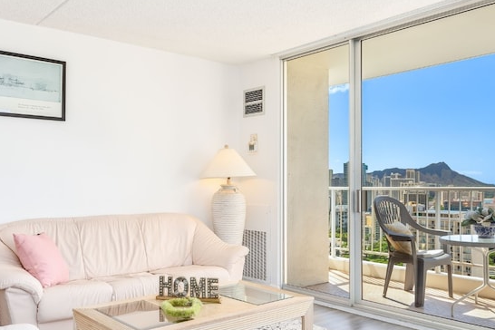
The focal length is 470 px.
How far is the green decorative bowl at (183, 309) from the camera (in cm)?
246.8
